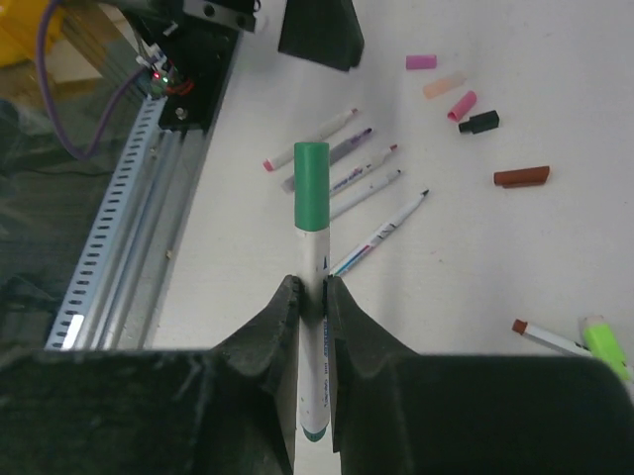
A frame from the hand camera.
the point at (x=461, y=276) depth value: 304 mm
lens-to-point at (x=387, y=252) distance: 328 mm
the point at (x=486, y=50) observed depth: 386 mm
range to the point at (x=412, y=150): 362 mm
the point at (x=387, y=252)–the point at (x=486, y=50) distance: 238 mm
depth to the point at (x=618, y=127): 317 mm
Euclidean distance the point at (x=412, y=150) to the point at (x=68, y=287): 386 mm
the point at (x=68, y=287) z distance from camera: 413 mm
